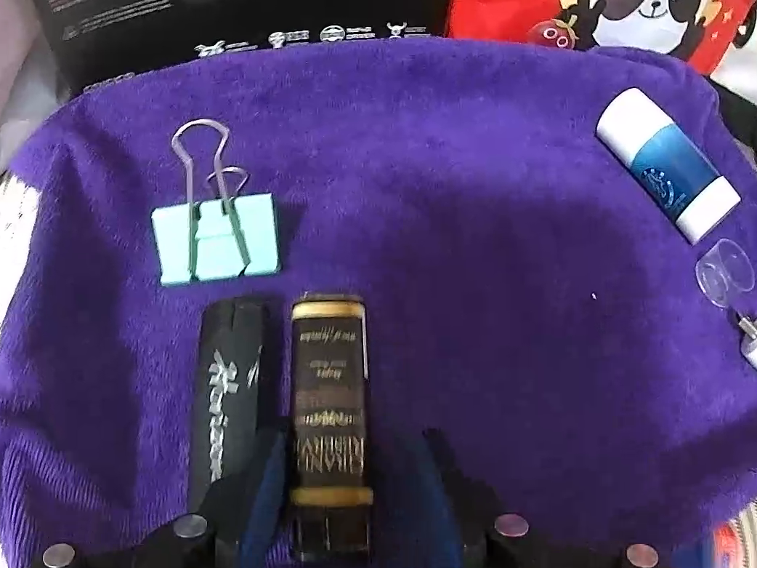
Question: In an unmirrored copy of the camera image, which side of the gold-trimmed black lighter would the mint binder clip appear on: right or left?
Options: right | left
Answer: left

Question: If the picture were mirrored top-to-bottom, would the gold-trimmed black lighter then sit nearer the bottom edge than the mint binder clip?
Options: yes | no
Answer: no

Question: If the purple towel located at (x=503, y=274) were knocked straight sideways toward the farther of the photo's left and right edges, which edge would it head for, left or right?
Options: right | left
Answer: left

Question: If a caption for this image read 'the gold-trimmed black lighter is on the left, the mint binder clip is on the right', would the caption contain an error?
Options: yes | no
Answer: yes

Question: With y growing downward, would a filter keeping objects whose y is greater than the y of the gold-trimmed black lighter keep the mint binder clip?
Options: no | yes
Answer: no

